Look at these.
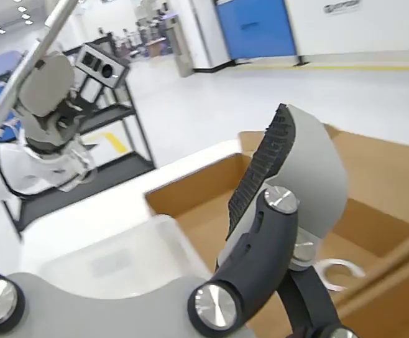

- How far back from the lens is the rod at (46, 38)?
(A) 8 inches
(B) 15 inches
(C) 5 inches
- (A) 8 inches
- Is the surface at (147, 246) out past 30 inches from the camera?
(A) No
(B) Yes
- (A) No
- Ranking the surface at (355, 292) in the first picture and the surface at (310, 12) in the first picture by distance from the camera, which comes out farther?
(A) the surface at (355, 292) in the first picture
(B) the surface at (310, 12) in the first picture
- (B) the surface at (310, 12) in the first picture
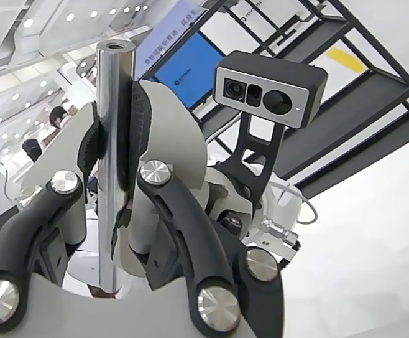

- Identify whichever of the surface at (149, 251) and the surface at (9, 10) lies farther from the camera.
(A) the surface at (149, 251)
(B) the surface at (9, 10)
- (B) the surface at (9, 10)
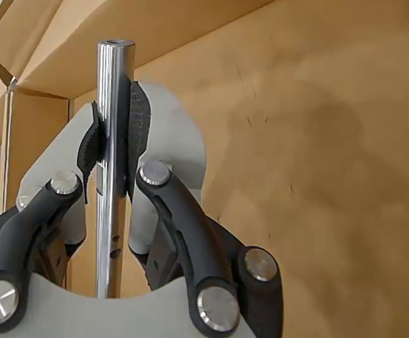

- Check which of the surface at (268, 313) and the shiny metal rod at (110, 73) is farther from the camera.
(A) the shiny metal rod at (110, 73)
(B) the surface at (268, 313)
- (A) the shiny metal rod at (110, 73)
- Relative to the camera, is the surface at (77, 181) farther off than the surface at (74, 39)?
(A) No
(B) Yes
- (A) No
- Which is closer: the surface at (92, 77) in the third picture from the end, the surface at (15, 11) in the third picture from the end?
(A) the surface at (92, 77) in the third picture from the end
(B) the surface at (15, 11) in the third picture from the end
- (A) the surface at (92, 77) in the third picture from the end
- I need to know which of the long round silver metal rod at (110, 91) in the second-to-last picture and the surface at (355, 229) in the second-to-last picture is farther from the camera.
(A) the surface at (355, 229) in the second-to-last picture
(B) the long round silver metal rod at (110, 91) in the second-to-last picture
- (A) the surface at (355, 229) in the second-to-last picture
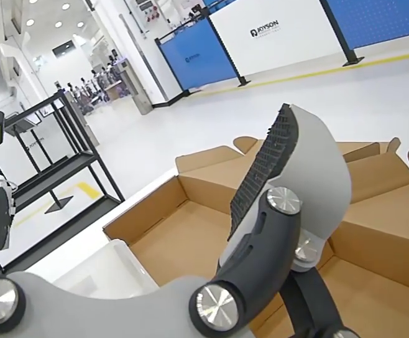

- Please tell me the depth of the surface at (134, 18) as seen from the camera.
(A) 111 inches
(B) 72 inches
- (A) 111 inches
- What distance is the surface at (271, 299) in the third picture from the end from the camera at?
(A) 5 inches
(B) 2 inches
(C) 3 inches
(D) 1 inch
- (C) 3 inches
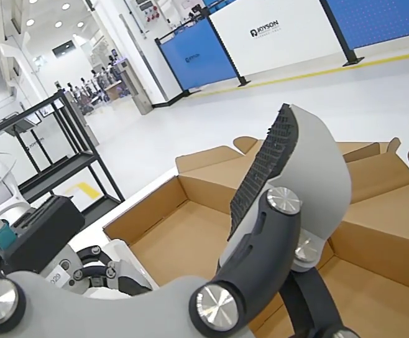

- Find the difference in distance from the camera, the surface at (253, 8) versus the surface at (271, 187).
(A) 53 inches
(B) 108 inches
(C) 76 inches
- (B) 108 inches
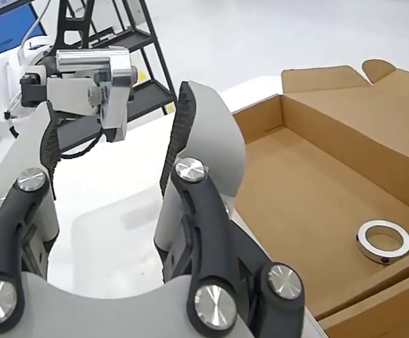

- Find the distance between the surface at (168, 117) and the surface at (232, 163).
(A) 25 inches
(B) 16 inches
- (A) 25 inches
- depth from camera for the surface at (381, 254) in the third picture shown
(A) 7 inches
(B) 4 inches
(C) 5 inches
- (C) 5 inches
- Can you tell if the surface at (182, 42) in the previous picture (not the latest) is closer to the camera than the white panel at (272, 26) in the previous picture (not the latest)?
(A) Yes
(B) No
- (B) No
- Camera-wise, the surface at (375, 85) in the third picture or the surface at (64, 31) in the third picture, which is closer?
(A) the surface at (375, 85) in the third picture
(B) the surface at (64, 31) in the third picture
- (A) the surface at (375, 85) in the third picture
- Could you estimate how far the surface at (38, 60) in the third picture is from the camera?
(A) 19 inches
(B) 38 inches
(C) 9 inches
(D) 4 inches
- (C) 9 inches
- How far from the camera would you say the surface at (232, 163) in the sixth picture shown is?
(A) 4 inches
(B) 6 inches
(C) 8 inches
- (A) 4 inches
